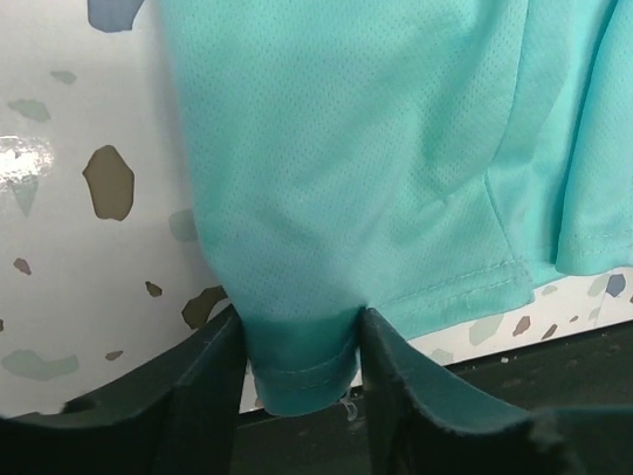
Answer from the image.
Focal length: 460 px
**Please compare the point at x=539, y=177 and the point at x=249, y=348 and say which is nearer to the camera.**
The point at x=249, y=348

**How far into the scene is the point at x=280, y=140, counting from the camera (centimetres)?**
12.3 cm

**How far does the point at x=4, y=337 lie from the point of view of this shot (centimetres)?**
12.9 cm

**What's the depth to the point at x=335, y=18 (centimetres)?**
11.8 cm

